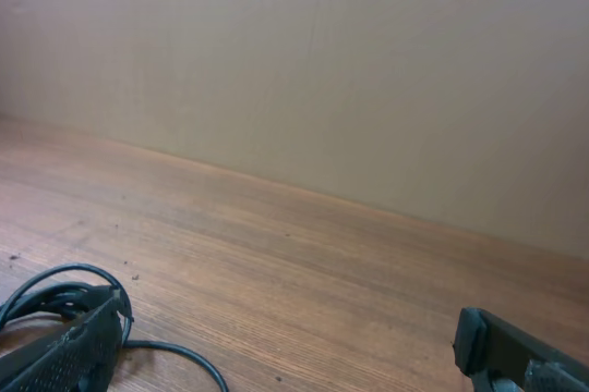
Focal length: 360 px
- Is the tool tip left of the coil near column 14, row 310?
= nope
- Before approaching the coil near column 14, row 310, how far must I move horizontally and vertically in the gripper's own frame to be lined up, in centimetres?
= 23.3 to the left and 13.7 down
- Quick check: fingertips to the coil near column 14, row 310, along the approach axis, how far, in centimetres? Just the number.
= 15.1
